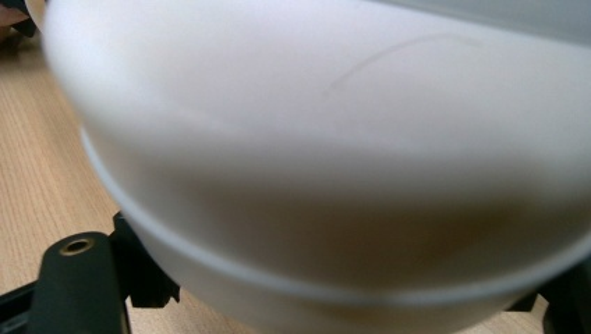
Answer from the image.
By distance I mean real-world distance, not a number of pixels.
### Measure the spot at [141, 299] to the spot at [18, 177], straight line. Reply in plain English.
roughly 6.4 inches

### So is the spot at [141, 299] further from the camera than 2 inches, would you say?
yep

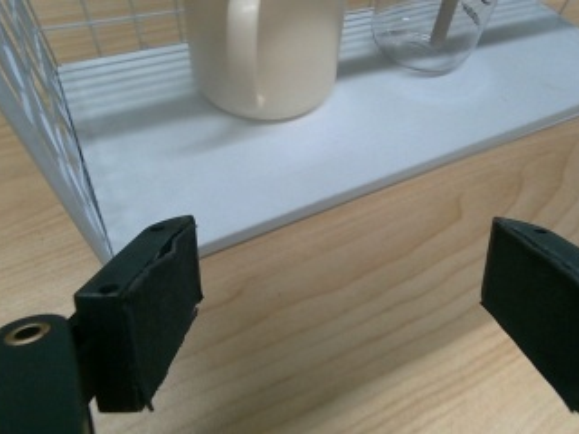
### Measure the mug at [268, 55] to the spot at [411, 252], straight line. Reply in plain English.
roughly 4.7 inches

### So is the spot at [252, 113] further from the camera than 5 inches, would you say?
yep

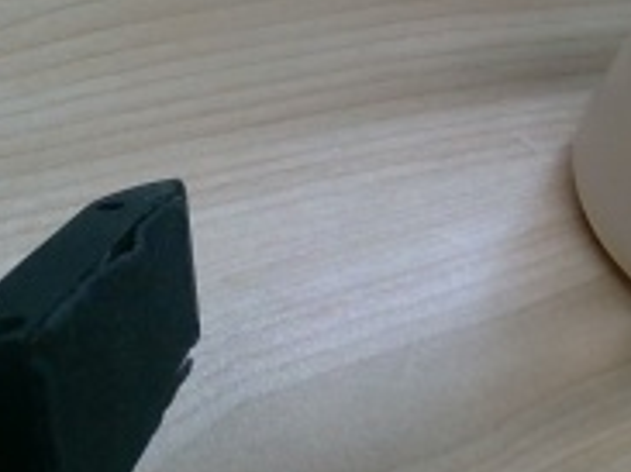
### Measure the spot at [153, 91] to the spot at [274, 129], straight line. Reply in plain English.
roughly 1.2 inches

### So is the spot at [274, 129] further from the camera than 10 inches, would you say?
nope

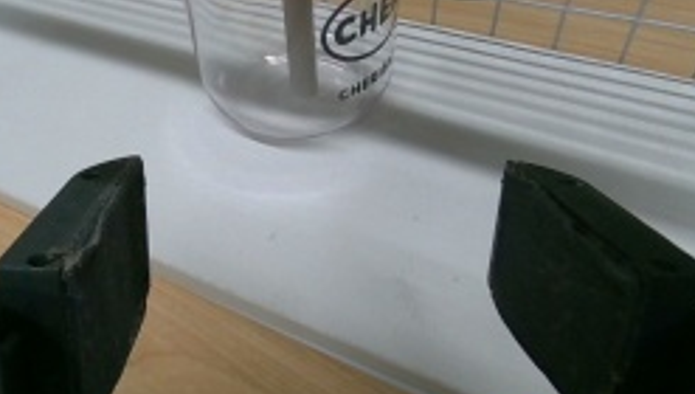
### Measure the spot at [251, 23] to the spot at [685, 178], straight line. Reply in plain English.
roughly 5.7 inches

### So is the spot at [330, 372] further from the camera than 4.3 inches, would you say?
yep

